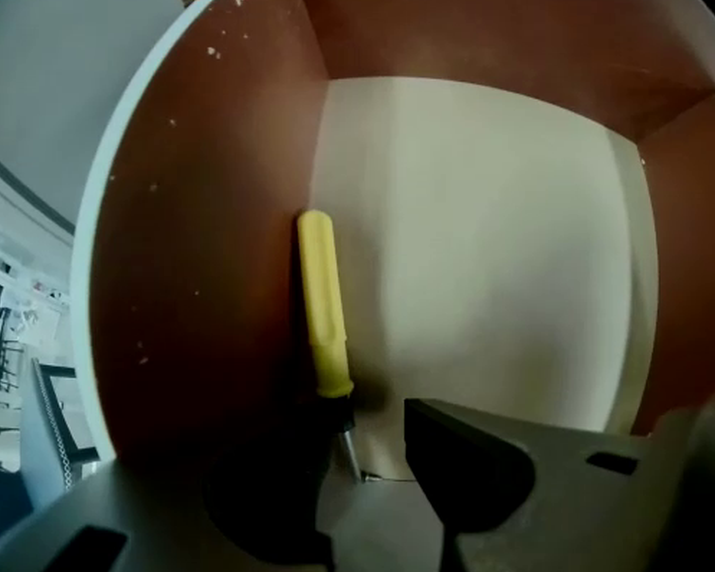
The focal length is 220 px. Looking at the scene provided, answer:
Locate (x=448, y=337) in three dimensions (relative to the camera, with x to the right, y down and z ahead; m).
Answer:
(0.046, 0.026, 0.104)

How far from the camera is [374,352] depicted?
10.8 centimetres

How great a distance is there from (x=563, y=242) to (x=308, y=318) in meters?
0.149

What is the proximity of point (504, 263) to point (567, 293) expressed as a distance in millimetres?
47

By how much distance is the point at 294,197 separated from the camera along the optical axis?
100 millimetres

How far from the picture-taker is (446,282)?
105 mm

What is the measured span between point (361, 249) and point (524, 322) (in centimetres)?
9.6

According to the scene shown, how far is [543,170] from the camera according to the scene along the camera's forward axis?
99mm

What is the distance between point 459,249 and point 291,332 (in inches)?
3.76

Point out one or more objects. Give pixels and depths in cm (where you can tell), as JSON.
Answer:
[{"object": "yellow handle", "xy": [320, 308], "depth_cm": 10.3}, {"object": "open drawer", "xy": [187, 219]}]

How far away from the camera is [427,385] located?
0.104 metres

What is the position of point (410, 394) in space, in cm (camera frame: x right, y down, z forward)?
(2.8, 5.8, 10.5)

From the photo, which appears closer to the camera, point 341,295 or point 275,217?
point 275,217

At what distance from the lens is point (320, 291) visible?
0.339ft

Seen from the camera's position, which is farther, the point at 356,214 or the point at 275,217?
the point at 356,214

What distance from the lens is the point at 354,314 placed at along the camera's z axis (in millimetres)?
110

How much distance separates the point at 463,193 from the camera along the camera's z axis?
105mm
